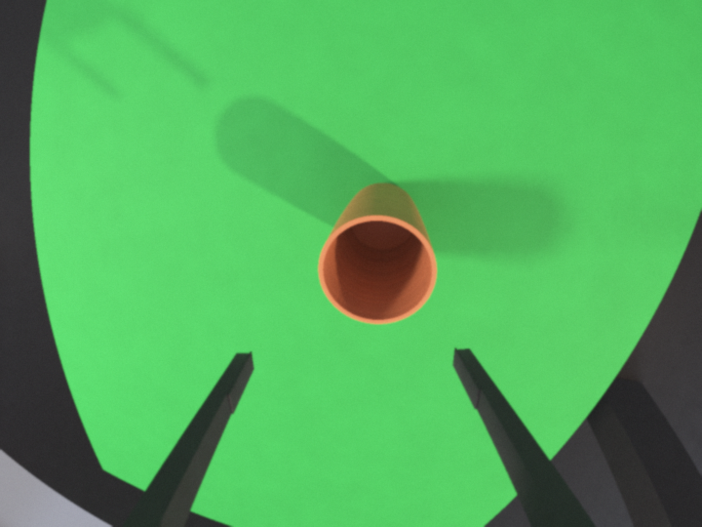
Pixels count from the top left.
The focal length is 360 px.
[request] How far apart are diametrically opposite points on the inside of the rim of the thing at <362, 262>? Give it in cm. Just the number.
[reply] 7.6
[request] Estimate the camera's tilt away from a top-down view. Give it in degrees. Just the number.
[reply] 24
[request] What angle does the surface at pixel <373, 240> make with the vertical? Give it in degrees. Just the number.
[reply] 90
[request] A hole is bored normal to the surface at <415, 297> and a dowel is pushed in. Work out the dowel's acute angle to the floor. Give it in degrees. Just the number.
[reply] 1
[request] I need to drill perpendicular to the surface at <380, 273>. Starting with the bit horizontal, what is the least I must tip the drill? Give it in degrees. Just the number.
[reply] 2
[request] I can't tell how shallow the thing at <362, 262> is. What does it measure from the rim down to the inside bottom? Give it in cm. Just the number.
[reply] 13.5
